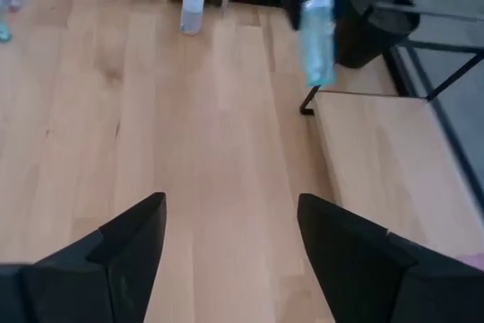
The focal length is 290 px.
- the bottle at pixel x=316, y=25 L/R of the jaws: Right.
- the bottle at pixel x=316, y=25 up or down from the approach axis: Up.
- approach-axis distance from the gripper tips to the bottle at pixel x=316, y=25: 14.2 centimeters.
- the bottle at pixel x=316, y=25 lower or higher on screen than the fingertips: Higher.
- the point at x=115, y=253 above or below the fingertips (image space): Below.
